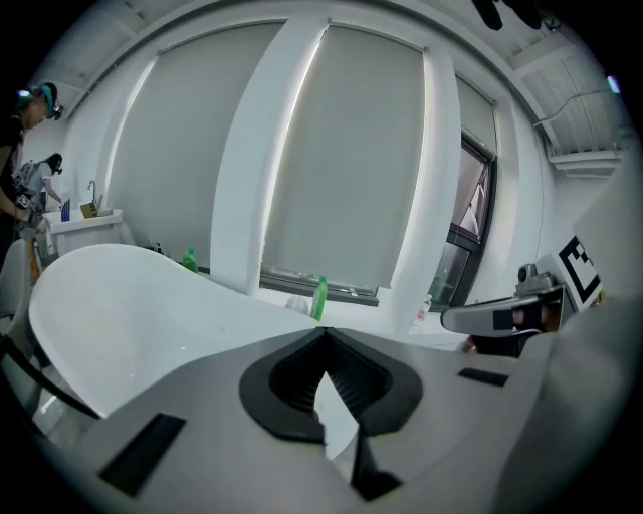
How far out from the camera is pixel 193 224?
0.71 metres

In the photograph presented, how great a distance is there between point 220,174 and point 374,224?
767 millimetres

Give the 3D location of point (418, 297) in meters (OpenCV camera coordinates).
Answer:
(0.479, 0.212, 0.668)

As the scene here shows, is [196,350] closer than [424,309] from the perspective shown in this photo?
Yes

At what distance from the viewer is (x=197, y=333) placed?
59.0cm

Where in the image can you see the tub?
[122, 310]

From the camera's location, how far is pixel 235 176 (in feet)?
1.77

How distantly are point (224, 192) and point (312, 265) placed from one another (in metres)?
0.55

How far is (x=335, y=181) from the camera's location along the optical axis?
0.71 m

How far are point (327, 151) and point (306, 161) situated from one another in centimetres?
11.4

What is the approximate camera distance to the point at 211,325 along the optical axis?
59.1 centimetres

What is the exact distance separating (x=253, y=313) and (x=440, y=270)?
1.50 metres

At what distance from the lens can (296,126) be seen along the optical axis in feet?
2.09

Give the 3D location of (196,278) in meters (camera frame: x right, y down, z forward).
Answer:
(-0.571, 0.106, 0.570)

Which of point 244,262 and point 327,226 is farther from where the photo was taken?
point 327,226

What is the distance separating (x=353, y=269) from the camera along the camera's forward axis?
2.698ft

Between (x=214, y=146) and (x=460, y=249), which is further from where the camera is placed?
(x=460, y=249)

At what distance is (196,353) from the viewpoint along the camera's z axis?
22.33 inches
